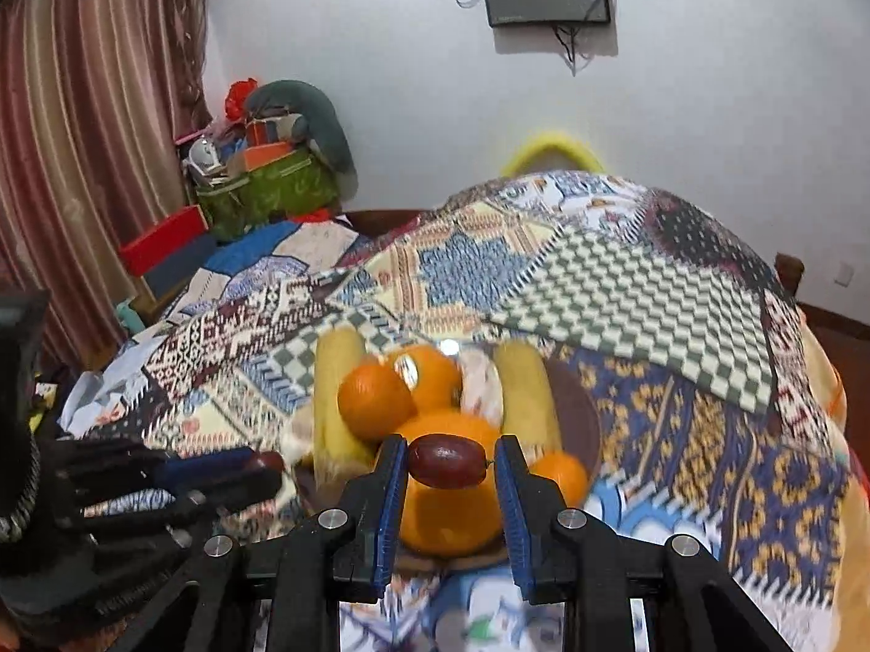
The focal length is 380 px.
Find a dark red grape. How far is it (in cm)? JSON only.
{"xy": [447, 459], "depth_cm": 11.9}
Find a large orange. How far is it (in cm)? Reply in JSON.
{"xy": [451, 501], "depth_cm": 14.4}
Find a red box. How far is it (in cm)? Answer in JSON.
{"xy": [163, 236], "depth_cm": 82.8}
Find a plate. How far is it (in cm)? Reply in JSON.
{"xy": [584, 410], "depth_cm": 22.9}
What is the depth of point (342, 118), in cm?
138.1
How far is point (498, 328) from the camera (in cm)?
33.6
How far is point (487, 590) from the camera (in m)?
0.16
